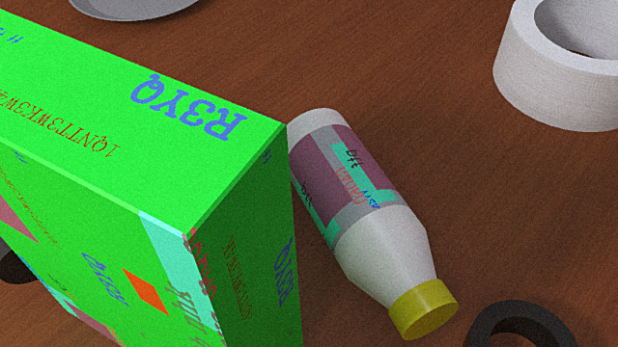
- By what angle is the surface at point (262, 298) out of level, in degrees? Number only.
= 90
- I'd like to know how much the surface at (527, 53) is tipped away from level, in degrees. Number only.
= 90
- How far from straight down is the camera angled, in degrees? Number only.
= 40
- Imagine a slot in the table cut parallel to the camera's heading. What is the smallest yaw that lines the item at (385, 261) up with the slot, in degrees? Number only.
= 24
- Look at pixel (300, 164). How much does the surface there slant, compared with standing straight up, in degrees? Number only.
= 36
